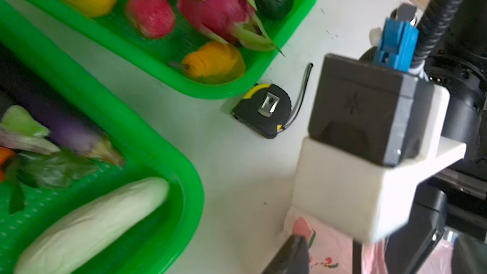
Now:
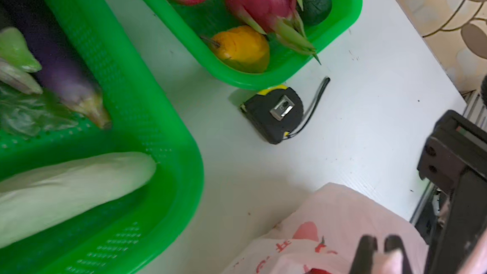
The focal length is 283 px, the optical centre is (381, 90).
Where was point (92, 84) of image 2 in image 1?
[97, 132]
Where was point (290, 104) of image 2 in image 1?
[275, 99]
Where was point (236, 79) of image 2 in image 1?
[212, 92]
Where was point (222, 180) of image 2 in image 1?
[234, 181]
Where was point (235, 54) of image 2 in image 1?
[205, 70]
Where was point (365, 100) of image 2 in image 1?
hidden
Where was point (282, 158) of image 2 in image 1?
[284, 148]
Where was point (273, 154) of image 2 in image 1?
[275, 147]
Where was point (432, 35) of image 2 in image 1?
out of view
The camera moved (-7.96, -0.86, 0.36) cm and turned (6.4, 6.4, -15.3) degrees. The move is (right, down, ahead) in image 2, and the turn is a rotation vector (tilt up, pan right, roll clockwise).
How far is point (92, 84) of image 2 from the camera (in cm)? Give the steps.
Same point in image 1: (97, 132)
Lens distortion: small
Corrected for the turn = (97, 132) rotated by (-6.4, -6.4, 15.3) degrees = (17, 79)
Parallax in x = 17 - 92 = -75 px
Pixels from centre = 17 - 381 = -364 px
Depth = (focal length * move right - pixels from centre * move ahead) / parallax = (283 * (-7.96) - (-364) * 0.36) / (-75) = (-2252.68 - (-131.04)) / (-75) = -2121.64 / (-75) = 28.3 cm
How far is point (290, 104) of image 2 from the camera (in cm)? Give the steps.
Same point in image 1: (275, 99)
Lens distortion: small
Corrected for the turn = (275, 99) rotated by (-6.4, -6.4, 15.3) degrees = (234, 97)
Parallax in x = 234 - 290 = -56 px
Pixels from centre = 234 - 381 = -147 px
Depth = (focal length * move right - pixels from centre * move ahead) / parallax = (283 * (-7.96) - (-147) * 0.36) / (-56) = (-2252.68 - (-52.92)) / (-56) = -2199.76 / (-56) = 39.3 cm
